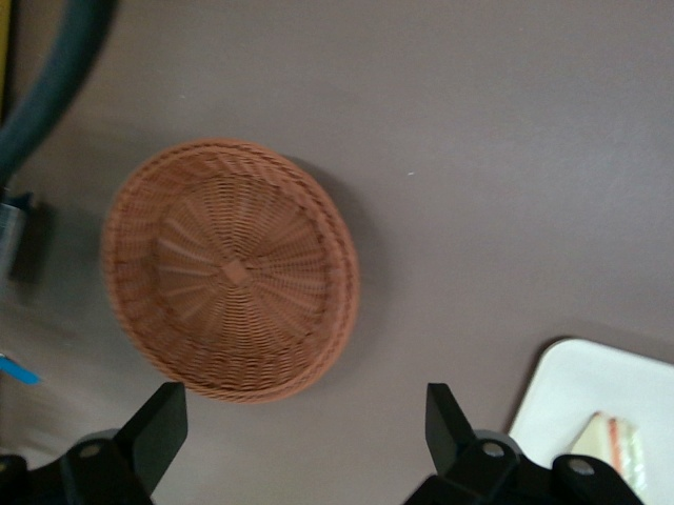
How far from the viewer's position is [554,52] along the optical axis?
1.242ft

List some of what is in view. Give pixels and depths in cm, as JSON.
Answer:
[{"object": "sandwich", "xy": [612, 439], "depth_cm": 44.2}, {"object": "tray", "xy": [590, 390], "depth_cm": 44.1}, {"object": "basket", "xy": [232, 283], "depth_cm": 47.7}]

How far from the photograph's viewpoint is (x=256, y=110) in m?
0.441

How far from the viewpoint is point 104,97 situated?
1.546ft

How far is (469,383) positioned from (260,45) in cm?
43.6

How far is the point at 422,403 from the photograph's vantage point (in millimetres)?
484

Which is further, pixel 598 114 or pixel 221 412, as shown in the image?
pixel 221 412

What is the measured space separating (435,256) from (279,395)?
22.9cm

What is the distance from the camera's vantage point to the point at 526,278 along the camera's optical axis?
0.430 m

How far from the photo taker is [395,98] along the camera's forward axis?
1.356ft

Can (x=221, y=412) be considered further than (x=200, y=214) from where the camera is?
Yes

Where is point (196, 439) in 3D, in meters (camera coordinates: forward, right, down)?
(0.560, -0.198, 0.250)

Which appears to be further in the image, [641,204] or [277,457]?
[277,457]

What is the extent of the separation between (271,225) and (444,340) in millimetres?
234

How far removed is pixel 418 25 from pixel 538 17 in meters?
0.109

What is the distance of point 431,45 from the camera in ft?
1.301

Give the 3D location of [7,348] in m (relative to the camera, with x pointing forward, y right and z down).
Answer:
(0.585, -0.478, 0.131)

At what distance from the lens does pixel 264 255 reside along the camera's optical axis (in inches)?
18.11
